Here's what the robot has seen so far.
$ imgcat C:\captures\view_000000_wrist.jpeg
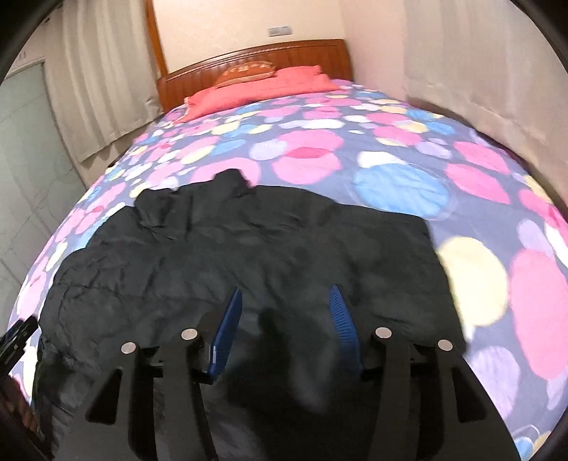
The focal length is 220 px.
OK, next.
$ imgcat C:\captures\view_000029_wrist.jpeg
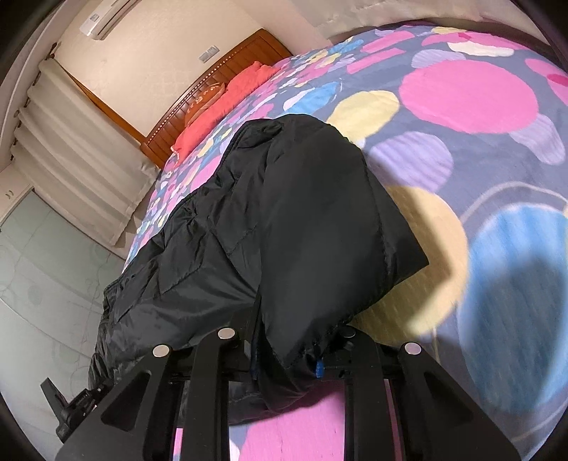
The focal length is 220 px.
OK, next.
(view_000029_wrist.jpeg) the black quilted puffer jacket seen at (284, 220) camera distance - 10cm
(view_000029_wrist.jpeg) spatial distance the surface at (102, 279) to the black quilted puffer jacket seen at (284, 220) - 259cm
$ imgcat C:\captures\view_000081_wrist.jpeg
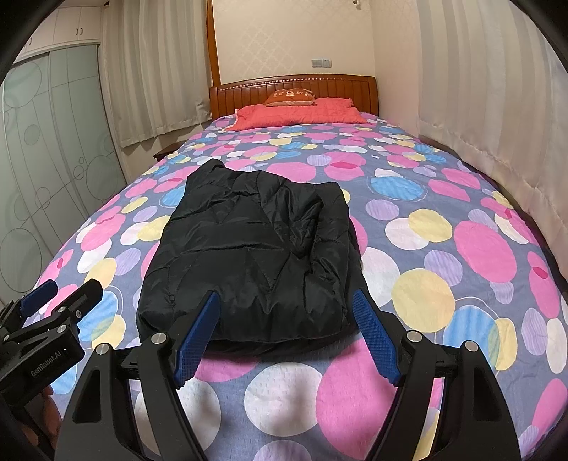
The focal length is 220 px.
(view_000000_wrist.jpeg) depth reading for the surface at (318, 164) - 35cm
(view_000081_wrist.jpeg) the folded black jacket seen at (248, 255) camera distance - 22cm
